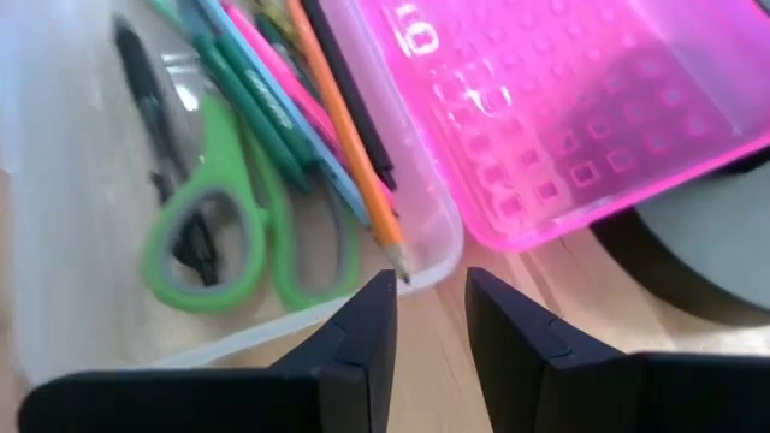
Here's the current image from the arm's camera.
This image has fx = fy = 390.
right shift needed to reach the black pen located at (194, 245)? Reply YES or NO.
NO
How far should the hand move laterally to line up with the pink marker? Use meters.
0.047 m to the left
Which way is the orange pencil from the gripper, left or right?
Left
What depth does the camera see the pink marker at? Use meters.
0.165 m
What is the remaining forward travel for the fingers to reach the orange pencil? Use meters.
0.040 m
